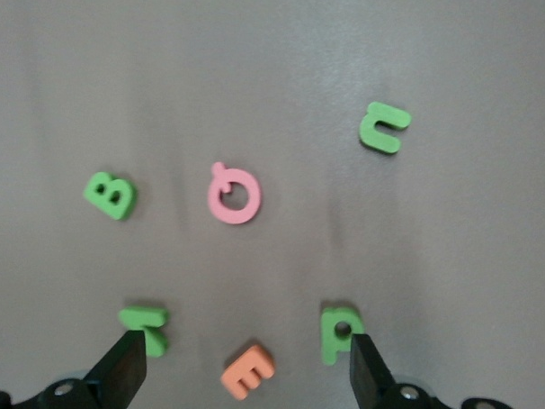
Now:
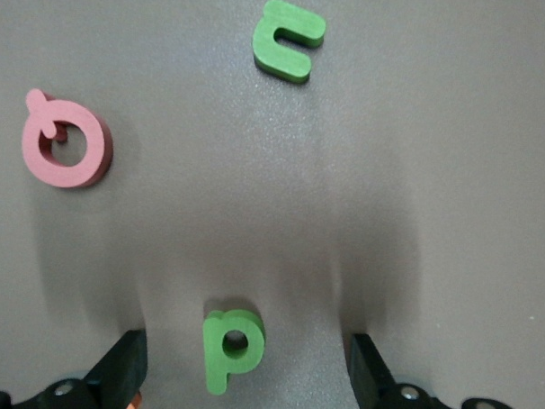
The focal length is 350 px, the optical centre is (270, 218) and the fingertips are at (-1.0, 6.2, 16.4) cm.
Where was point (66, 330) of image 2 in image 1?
[228, 315]
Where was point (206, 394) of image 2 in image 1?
[321, 364]
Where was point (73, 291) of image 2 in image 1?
[233, 290]
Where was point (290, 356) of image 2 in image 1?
[381, 342]
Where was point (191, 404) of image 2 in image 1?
[310, 371]
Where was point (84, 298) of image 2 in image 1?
[240, 295]
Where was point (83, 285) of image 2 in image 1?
[240, 286]
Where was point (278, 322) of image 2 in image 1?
[372, 317]
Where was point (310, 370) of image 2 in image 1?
[395, 352]
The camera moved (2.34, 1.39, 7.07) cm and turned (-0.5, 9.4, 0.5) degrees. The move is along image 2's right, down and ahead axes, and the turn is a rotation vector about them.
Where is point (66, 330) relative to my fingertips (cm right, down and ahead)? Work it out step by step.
Same point in image 1: (228, 315)
Lens distortion: small
With the camera's turn undone = (228, 315) rotated by (0.5, -9.4, -0.5) degrees = (169, 316)
Shift in x = 169 - 66 = 103 px
Pixels from centre = 169 - 270 = -101 px
Depth = (focal length * move right - pixels from centre * move ahead) / shift = (350 * 2.34 - (-101) * 7.07) / 103 = (819 - (-714.07)) / 103 = 1533.07 / 103 = 14.9 cm
Right of the camera = (x - centre x) * depth / focal length = (66 - 270) * 14.9 / 350 = -8.7 cm
Down from the camera = (y - centre y) * depth / focal length = (330 - 218) * 14.9 / 350 = 4.8 cm
Offset = (right, down, depth) - fingertips = (-8.7, 4.8, 14.9) - (-1.0, 6.2, 16.4) = (-7.7, -1.4, -1.5) cm
Is that point where the fingertips would close? no
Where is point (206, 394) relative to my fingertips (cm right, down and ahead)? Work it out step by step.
Same point in image 1: (321, 364)
Lens distortion: small
With the camera's turn undone = (321, 364) rotated by (0.5, -9.4, -0.5) degrees = (264, 359)
Shift in x = 264 - 206 = 58 px
Pixels from centre = 264 - 270 = -6 px
Depth = (focal length * move right - pixels from centre * move ahead) / shift = (350 * 2.34 - (-6) * 7.07) / 58 = (819 - (-42.42)) / 58 = 861.42 / 58 = 14.9 cm
Right of the camera = (x - centre x) * depth / focal length = (206 - 270) * 14.9 / 350 = -2.7 cm
Down from the camera = (y - centre y) * depth / focal length = (394 - 218) * 14.9 / 350 = 7.5 cm
Offset = (right, down, depth) - fingertips = (-2.7, 7.5, 14.9) - (-1.0, 6.2, 16.4) = (-1.7, 1.3, -1.5) cm
Is that point where the fingertips would close? maybe
